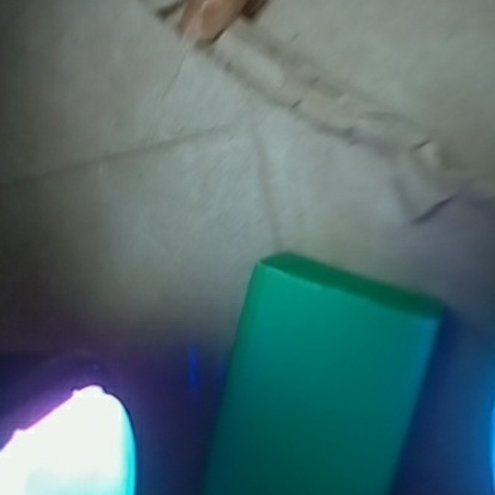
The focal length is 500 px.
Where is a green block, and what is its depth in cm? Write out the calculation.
Location: (324, 399)
Edge pixels: (223, 402), (400, 454)
Size in pixels = sqrt((400 - 223)**2 + (454 - 402)**2) = 184 px
True size ~ 3.2 cm
Depth = focal length * true size / size in pixels = 500 * 3.2 / 184 = 8.7 cm
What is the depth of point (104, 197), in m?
0.100
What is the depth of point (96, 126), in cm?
10.0
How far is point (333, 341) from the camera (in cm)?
8.4
